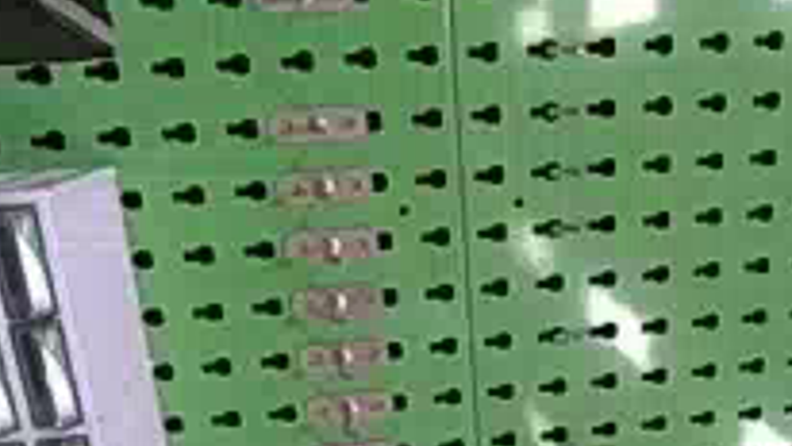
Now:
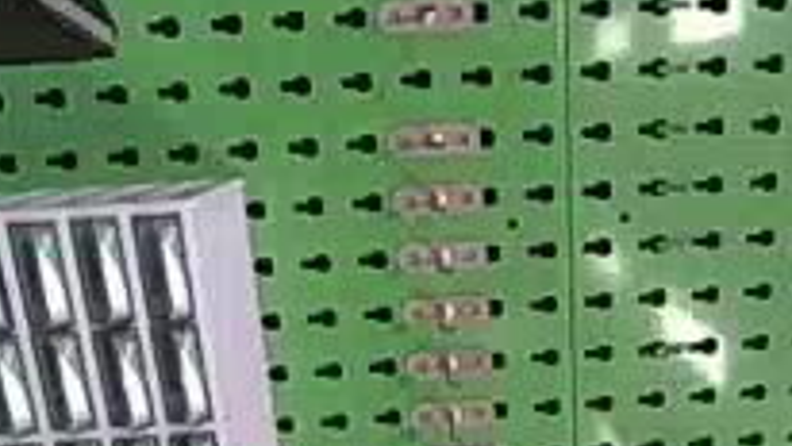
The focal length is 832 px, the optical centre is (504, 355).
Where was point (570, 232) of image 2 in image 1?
[464, 218]
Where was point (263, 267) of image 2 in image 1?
[142, 260]
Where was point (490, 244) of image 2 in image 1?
[381, 231]
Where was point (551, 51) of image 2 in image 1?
[437, 32]
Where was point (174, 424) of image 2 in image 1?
[42, 429]
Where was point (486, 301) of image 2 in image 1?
[380, 290]
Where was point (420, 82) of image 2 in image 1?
[302, 64]
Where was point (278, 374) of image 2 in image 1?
[164, 373]
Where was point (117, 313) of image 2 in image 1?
out of view
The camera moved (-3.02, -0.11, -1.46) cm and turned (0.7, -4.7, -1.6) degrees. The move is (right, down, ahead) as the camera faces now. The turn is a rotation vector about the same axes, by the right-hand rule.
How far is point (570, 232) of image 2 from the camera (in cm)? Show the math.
Same point in image 1: (464, 218)
Lens distortion: small
Corrected for the turn = (464, 218) rotated by (-0.7, 4.7, 1.6) degrees = (536, 228)
Parallax in x = 536 − 570 = -34 px
Pixels from centre = 536 − 504 = 32 px
Depth = (focal length × move right − pixels from centre × move ahead) / parallax = (832 × (-3.02) − 32 × (-1.46)) / (-34) = (-2512.64 − (-46.72)) / (-34) = -2465.92 / (-34) = 72.5 cm
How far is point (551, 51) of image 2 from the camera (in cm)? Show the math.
Same point in image 1: (437, 32)
Lens distortion: small
Corrected for the turn = (437, 32) rotated by (-0.7, 4.7, 1.6) degrees = (514, 44)
Parallax in x = 514 − 551 = -37 px
Pixels from centre = 514 − 504 = 10 px
Depth = (focal length × move right − pixels from centre × move ahead) / parallax = (832 × (-3.02) − 10 × (-1.46)) / (-37) = (-2512.64 − (-14.6)) / (-37) = -2498.04 / (-37) = 67.5 cm
